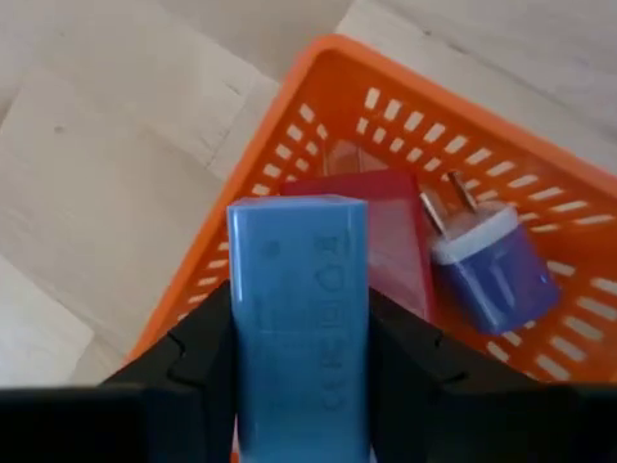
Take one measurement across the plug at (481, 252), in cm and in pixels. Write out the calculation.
Physical size ~ 2.8 cm
Edge pixels: (439, 276), (524, 229)
Apparent size = sqrt((524 - 439)**2 + (276 - 229)**2) = 97 px
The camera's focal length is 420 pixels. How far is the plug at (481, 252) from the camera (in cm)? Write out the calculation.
Distance from the camera = focal length * physical size / apparent size = 420 * 2.8 / 97 = 12.1 cm
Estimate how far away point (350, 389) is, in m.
0.077
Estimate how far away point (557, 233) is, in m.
0.129
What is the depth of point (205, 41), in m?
0.175
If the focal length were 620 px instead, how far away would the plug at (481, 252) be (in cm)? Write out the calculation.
Distance from the camera = focal length * physical size / apparent size = 620 * 2.8 / 97 = 17.9 cm
